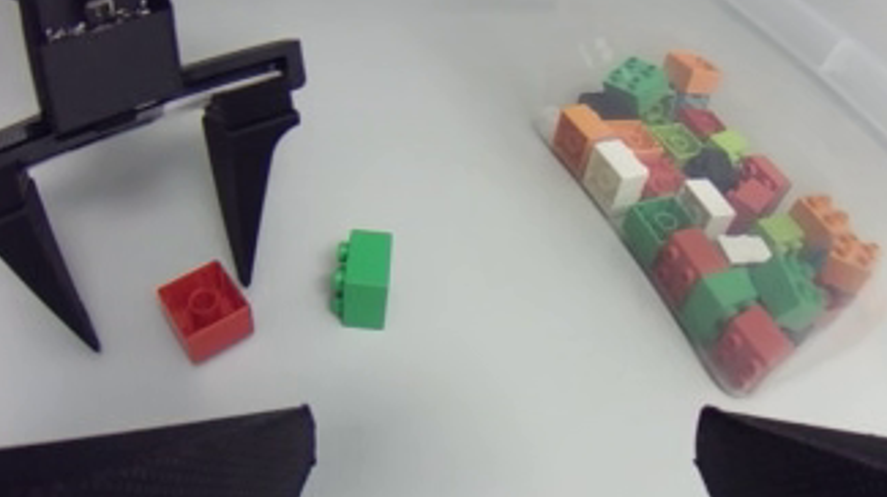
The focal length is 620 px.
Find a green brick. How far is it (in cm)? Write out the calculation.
Position in the image: (369, 274)
Endpoints: (357, 326), (364, 230)
Span in the image = √((364 − 357)² + (326 − 230)²) = 96 px
Physical span ≈ 4.2 cm
Distance = focal length × physical span / span in the image = 620 × 4.2 / 96 = 27.1 cm
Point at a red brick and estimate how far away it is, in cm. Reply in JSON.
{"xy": [206, 315], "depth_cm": 23.7}
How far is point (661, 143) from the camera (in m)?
0.296
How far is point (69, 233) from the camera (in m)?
0.263
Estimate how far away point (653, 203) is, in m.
0.317
